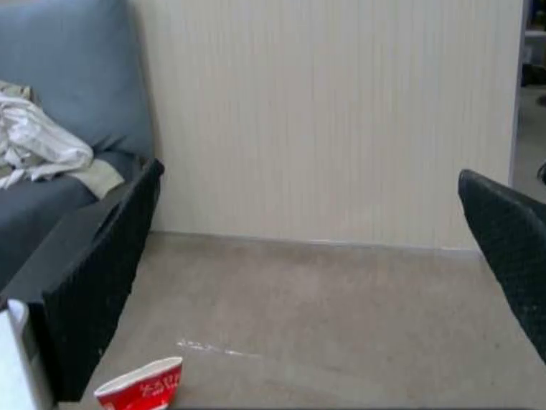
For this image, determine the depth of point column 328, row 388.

approximately 722 mm

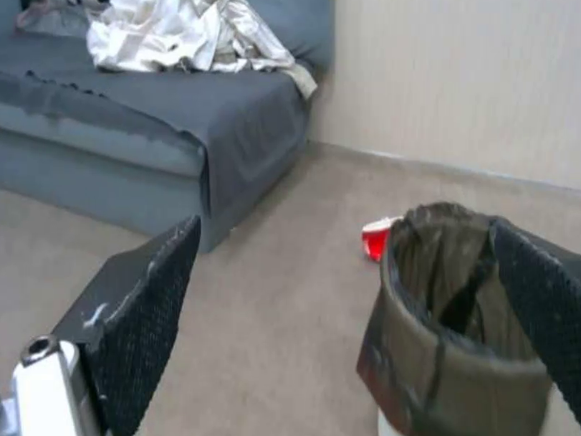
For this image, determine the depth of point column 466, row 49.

approximately 1243 mm

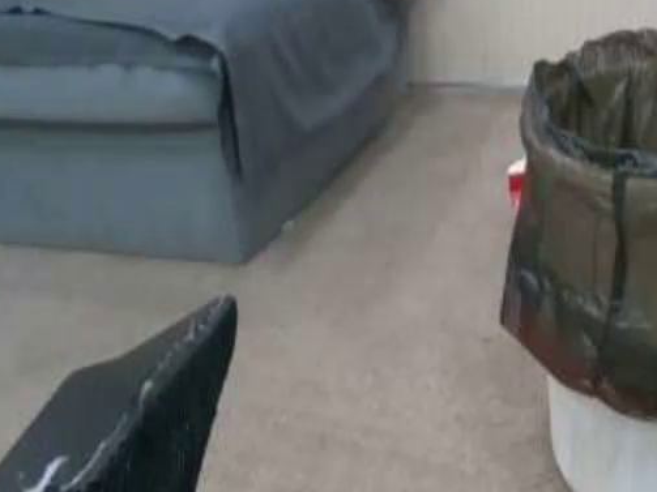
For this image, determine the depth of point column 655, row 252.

approximately 406 mm

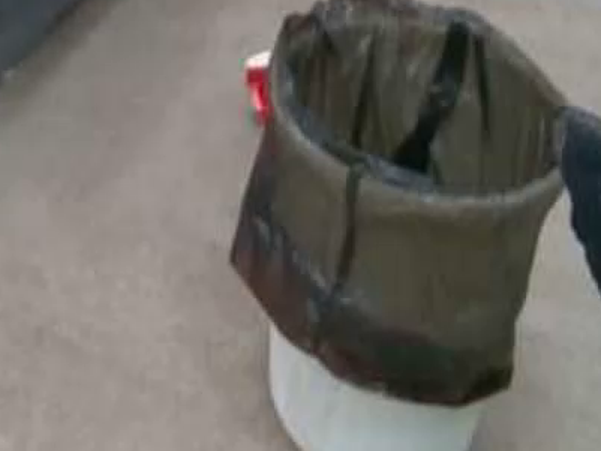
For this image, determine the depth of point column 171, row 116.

approximately 1057 mm

